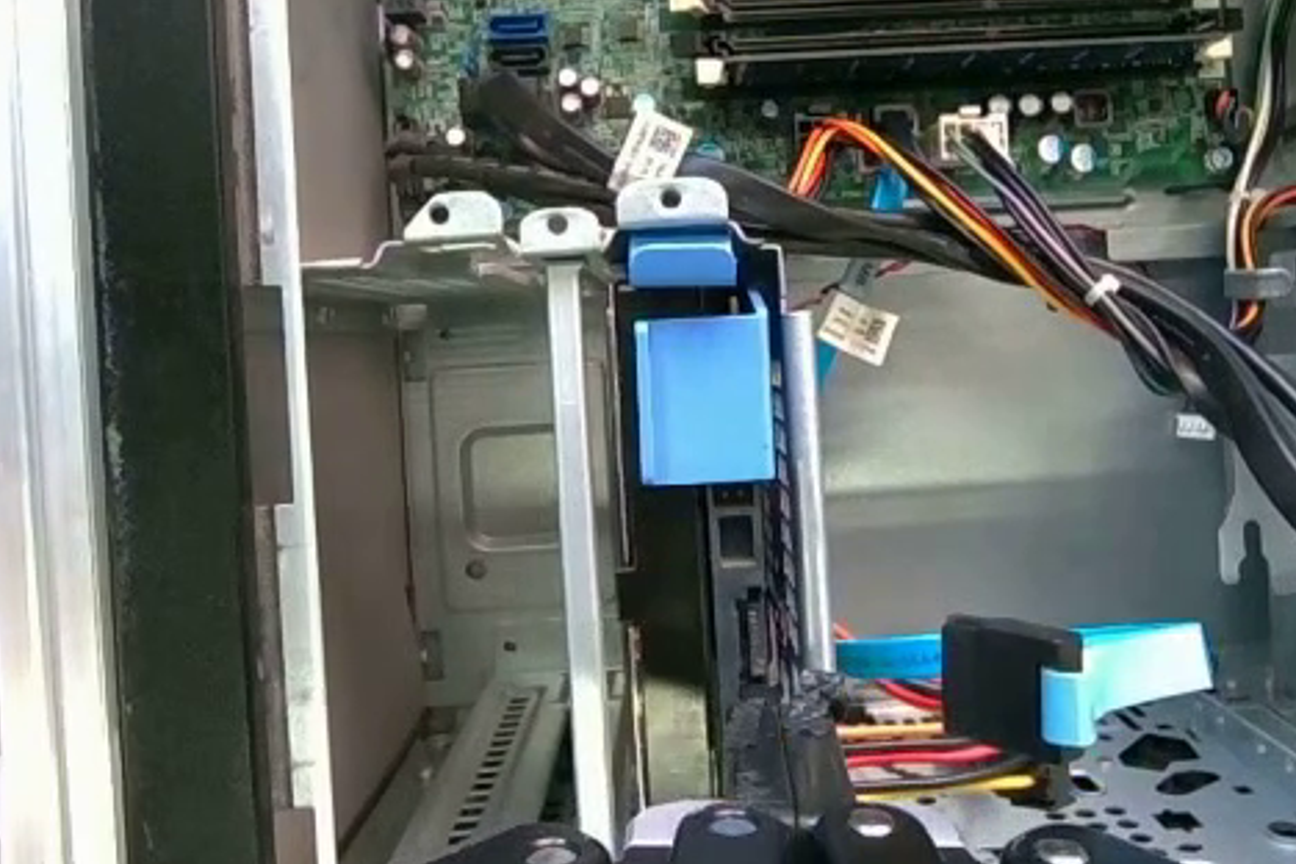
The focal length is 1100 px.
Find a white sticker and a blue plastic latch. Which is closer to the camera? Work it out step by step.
White sticker: at (854, 328), depth ≈ 27.7 cm
Blue plastic latch: at (663, 258), depth ≈ 16.6 cm
Comparison: 16.6 < 27.7
Closer: blue plastic latch
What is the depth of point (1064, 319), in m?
0.334
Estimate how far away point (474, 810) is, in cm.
23.1
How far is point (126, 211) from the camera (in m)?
0.151
